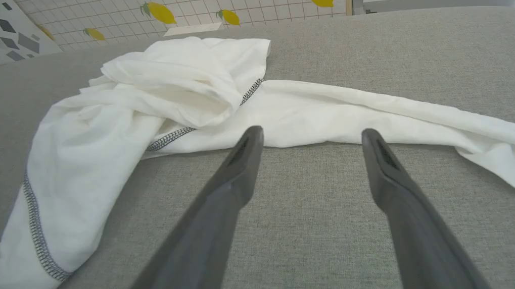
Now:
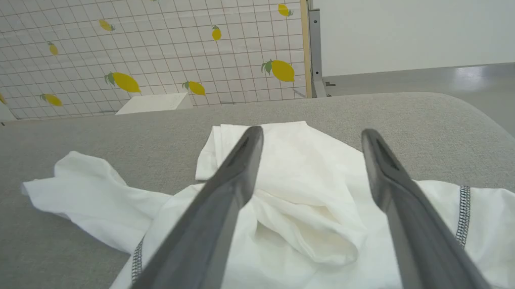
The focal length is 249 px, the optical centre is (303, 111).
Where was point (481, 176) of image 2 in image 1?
out of view
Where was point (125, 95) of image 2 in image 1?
[161, 27]
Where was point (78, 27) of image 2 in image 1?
out of view
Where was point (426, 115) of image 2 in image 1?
[501, 29]
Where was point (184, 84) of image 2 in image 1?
[218, 13]
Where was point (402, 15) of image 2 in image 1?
out of view
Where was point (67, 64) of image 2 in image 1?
out of view
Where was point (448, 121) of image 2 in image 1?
out of view
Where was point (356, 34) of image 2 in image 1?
out of view
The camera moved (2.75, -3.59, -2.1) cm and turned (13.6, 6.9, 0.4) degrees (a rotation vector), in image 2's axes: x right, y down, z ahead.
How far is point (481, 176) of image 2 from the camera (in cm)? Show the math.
In image 1: out of view, so can't triangulate
Depth: about 28.9 cm
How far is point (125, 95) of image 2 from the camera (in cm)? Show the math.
In image 1: (161, 27)
Lens distortion: small
Corrected for the turn = (161, 27) rotated by (-13.6, -6.9, -0.4) degrees = (126, 86)
Shift in y = 86 - 95 = -9 px, too small to triangulate
Depth: about 94.8 cm
